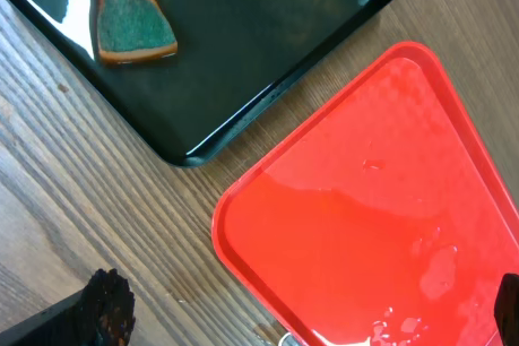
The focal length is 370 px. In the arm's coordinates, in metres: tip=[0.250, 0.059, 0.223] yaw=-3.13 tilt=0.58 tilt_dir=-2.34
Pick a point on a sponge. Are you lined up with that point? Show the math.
Sponge: at (136, 37)
Where the gripper would land: (193, 189)
Error right in the image ≈ -0.043 m
Error up in the image ≈ 0.113 m
Image right, in the arm's axes = (cos(yaw), sin(yaw)) = (cos(-3.13), sin(-3.13)) = (-1.000, -0.012)
Image up, in the arm's axes = (-sin(yaw), cos(yaw)) = (0.012, -1.000)
Move = error right × image right + error up × image up = -0.043 × (-1.000, -0.012) + 0.113 × (0.012, -1.000) = (0.044, -0.112) m
Target = tip + move = (0.250, 0.059) + (0.044, -0.112) = (0.294, -0.053) m
Distance to move = √(0.044² + (-0.112)²) = 0.120 m
Lined up (within 0.02 m)? 0.120 ≥ 0.02, so no
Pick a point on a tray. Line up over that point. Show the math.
Tray: at (372, 238)
Where the gripper would land: (193, 189)
Error right in the image ≈ 0.181 m
Error up in the image ≈ -0.058 m
Image right, in the arm's axes = (cos(yaw), sin(yaw)) = (cos(-3.13), sin(-3.13)) = (-1.000, -0.012)
Image up, in the arm's axes = (-sin(yaw), cos(yaw)) = (0.012, -1.000)
Move = error right × image right + error up × image up = 0.181 × (-1.000, -0.012) + (-0.058) × (0.012, -1.000) = (-0.182, 0.056) m
Target = tip + move = (0.250, 0.059) + (-0.182, 0.056) = (0.068, 0.115) m
Distance to move = √((-0.182)² + 0.056²) = 0.190 m
Already lined up (within 0.02 m)? 0.190 ≥ 0.02, so no
